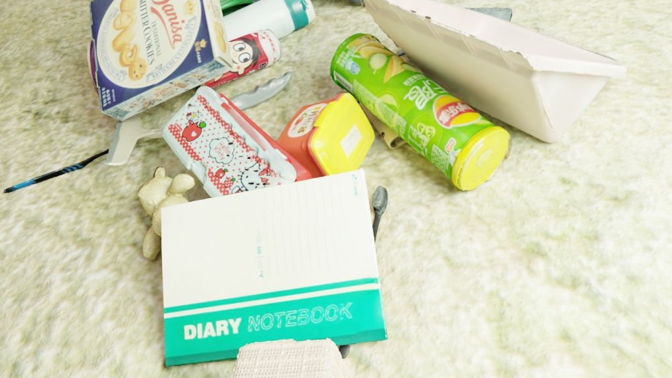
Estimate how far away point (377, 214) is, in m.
0.566
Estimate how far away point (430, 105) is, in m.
0.612
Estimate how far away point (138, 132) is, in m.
0.796
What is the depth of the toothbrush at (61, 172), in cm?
83.6
